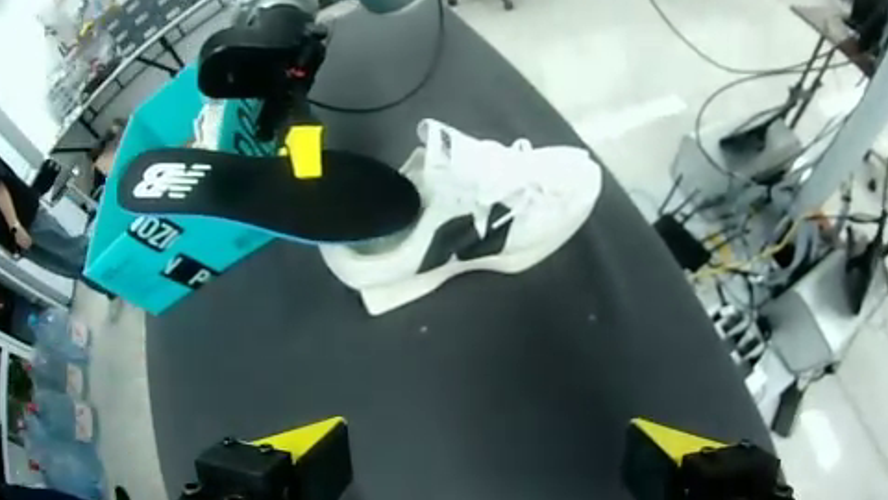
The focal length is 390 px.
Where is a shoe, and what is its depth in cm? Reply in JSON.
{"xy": [504, 206], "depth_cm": 35.5}
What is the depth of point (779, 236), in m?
0.904
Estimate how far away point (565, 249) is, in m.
0.407
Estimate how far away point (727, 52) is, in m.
1.660
